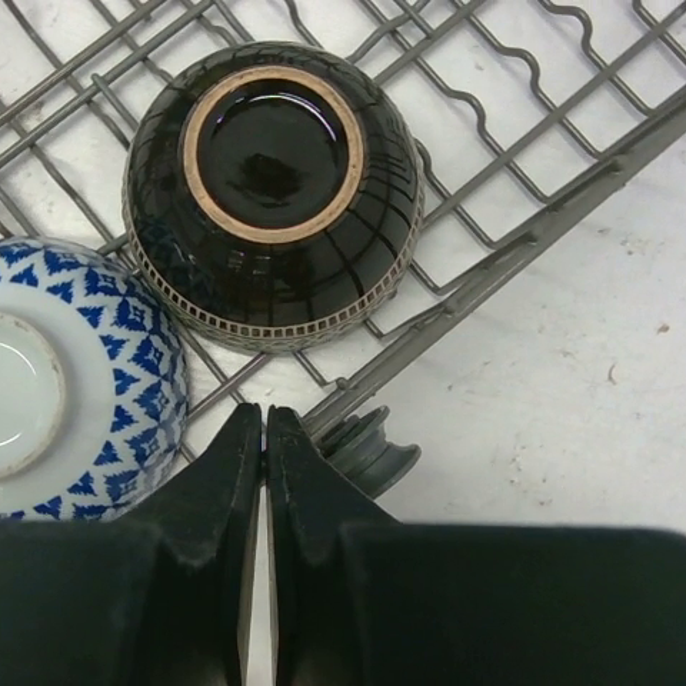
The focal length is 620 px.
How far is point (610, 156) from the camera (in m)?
0.25
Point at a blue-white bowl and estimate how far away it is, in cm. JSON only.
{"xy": [16, 379], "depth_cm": 18.1}
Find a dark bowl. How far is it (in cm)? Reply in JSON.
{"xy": [273, 186], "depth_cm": 17.5}
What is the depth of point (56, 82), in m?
0.25
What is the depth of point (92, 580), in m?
0.04
